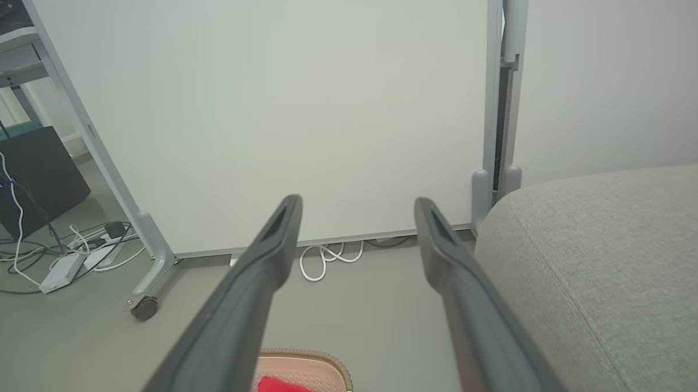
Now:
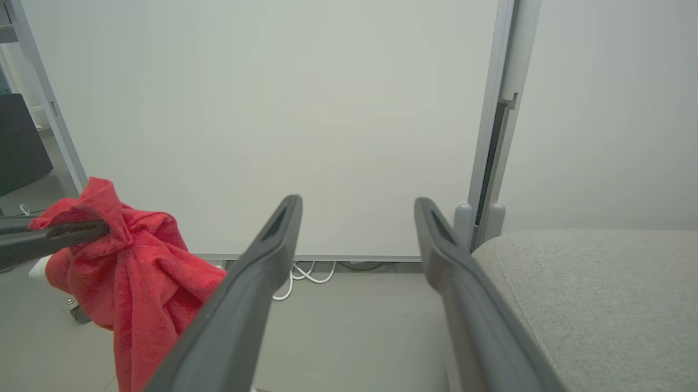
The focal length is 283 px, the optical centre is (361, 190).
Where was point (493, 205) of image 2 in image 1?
[509, 167]
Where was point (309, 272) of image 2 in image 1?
[340, 253]
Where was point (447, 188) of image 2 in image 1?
[460, 160]
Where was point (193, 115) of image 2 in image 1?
[216, 120]
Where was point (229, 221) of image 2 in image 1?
[260, 214]
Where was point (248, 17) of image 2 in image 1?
[254, 20]
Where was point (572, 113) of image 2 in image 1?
[577, 66]
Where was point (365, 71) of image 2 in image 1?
[368, 55]
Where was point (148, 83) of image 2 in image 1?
[172, 95]
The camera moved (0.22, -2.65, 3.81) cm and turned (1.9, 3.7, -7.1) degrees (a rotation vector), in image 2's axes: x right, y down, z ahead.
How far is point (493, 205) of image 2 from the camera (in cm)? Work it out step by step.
In image 1: (509, 167)
Lens distortion: small
With the camera's turn undone = (509, 167) rotated by (-1.9, -3.7, 7.1) degrees = (487, 194)
Shift in y = 194 - 205 = -11 px
Pixels from centre = 194 - 190 = 4 px
Depth = (focal length · move down - pixels from centre · move ahead) / shift = (283 · (-2.65) - 4 · 3.81) / (-11) = (-749.95 - 15.24) / (-11) = -765.19 / (-11) = 69.6 cm
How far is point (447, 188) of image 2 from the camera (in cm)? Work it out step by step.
In image 1: (460, 160)
Lens distortion: small
With the camera's turn undone = (460, 160) rotated by (-1.9, -3.7, 7.1) degrees = (442, 181)
Shift in y = 181 - 188 = -7 px, too small to triangulate
Depth by eye ≈ 68.1 cm
